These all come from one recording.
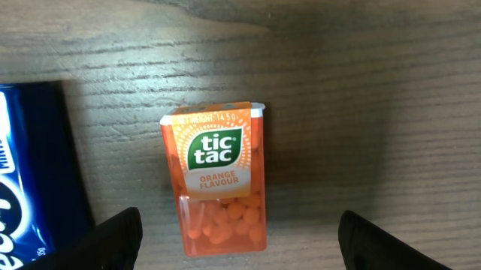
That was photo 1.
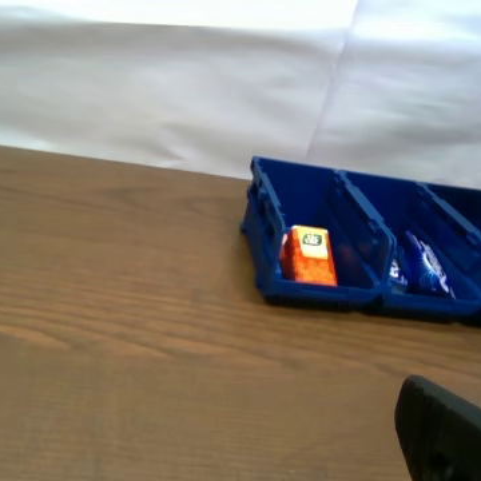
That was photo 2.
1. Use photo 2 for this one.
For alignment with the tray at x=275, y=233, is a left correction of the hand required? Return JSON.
{"result": false}
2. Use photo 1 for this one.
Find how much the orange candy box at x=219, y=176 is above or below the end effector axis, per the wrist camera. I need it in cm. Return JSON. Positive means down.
{"down_cm": -1.9}
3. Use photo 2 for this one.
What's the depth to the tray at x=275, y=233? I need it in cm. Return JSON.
{"result_cm": 37.3}
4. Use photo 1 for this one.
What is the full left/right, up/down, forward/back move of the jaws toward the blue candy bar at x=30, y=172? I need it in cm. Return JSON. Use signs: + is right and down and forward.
{"right_cm": -7.7, "down_cm": -2.2, "forward_cm": -0.1}
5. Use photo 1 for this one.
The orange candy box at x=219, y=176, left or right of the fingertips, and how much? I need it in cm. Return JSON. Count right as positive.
{"right_cm": -0.7}
